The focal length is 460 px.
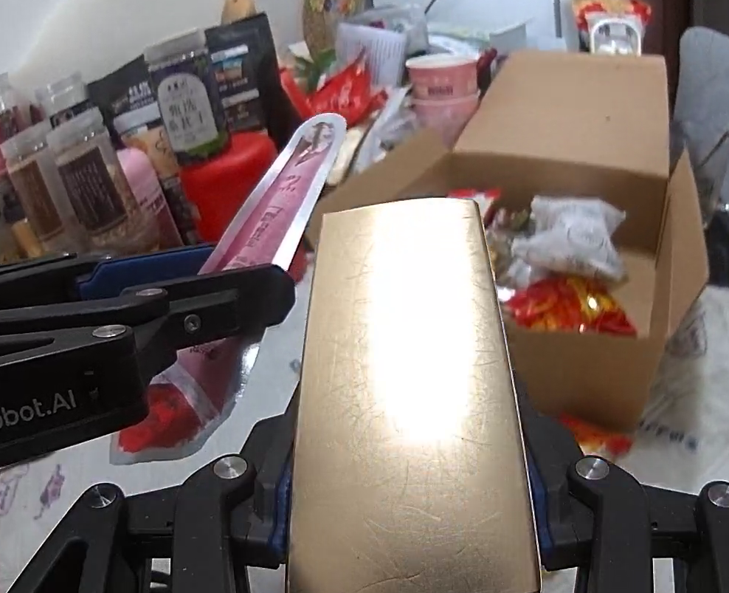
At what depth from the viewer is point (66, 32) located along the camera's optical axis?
0.40 meters

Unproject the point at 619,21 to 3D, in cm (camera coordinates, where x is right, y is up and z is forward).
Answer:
(42.9, 46.8, 58.3)

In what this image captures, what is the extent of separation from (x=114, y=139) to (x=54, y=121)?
104 millimetres

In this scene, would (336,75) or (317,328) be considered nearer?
(317,328)

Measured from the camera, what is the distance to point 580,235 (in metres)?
0.31

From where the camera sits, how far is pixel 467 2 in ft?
2.87

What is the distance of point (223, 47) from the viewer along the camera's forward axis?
17.20 inches

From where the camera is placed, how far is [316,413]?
0.09 m

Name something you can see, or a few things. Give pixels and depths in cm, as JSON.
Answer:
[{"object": "red snack wrapper", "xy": [595, 430], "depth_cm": 23.8}, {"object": "white packet", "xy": [576, 235], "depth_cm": 30.9}, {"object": "shiny gold box", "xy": [414, 405], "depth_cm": 8.6}]

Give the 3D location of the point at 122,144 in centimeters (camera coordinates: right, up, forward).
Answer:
(-28.7, 16.8, 45.5)

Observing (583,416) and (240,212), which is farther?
(583,416)

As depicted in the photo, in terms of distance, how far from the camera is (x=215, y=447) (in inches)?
12.50

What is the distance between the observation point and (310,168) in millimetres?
167

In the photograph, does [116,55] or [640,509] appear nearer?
[640,509]

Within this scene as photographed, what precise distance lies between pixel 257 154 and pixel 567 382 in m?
0.31

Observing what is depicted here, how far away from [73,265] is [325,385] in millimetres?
108

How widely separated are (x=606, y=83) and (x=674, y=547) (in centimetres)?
54.1

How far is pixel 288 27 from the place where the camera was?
2.691ft
